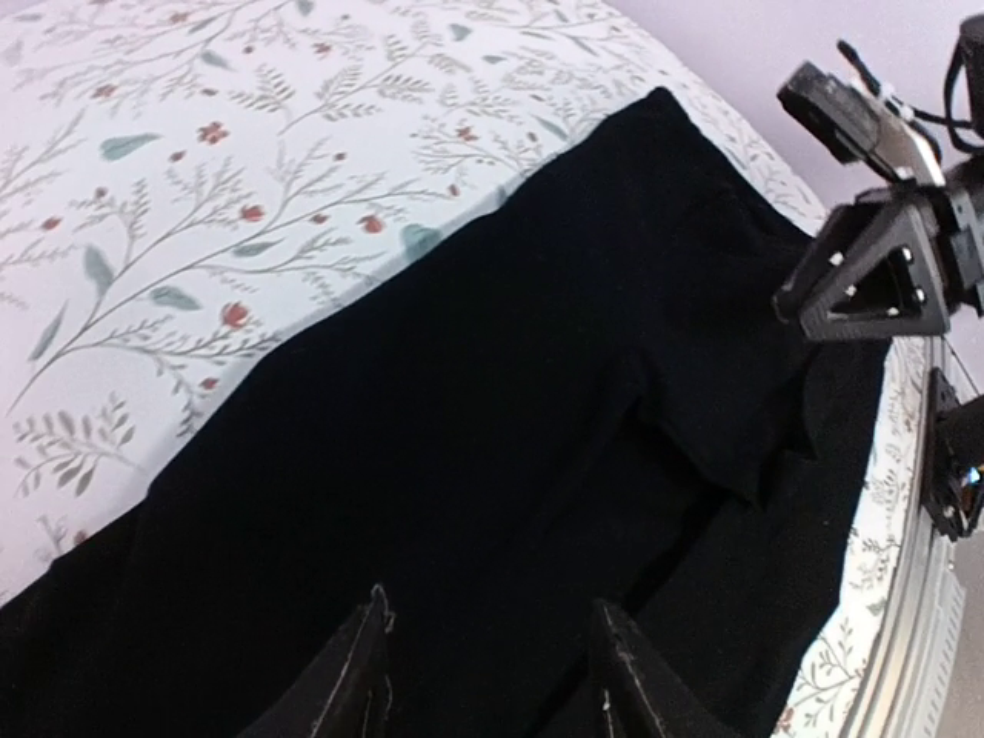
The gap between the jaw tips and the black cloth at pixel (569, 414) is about 13.2cm.
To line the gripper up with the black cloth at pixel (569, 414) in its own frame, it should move 3.4cm right and 2.6cm down.
